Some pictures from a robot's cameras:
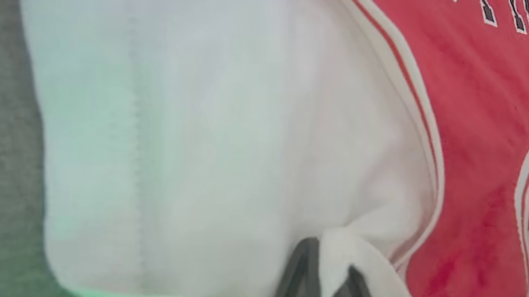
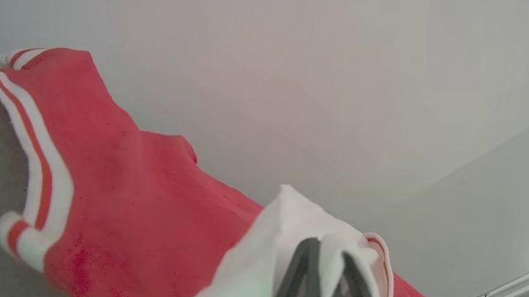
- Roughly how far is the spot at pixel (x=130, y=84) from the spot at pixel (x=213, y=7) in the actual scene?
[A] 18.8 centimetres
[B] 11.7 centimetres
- [B]
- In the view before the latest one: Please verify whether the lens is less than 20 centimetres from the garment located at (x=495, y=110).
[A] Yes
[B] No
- [A]
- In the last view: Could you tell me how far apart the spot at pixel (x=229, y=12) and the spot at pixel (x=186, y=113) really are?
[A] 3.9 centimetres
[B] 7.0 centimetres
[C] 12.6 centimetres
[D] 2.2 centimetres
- [C]
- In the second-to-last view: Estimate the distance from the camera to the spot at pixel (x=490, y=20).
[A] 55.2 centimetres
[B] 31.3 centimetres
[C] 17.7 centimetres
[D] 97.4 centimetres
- [C]
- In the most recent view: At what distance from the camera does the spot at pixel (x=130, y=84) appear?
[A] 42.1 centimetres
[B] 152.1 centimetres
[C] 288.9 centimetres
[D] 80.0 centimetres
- [A]
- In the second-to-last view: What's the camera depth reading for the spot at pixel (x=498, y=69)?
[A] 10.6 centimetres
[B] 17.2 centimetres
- [B]
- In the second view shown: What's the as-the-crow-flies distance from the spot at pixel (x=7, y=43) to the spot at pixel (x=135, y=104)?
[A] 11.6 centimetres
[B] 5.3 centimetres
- [A]
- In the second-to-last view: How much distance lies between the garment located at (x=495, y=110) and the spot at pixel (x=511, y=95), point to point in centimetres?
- 2.0 centimetres
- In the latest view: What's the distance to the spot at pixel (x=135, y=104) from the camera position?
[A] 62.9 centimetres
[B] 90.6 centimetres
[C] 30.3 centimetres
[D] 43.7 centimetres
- [D]
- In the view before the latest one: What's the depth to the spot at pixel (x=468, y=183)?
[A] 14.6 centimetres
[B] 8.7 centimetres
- [A]
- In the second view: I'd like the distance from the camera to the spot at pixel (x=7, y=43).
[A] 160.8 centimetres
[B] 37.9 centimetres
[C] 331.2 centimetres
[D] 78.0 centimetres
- [B]
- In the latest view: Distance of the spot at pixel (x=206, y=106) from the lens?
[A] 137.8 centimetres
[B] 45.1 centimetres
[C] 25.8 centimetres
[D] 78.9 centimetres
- [B]
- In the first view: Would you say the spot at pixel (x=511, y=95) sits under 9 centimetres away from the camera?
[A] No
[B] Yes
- [A]
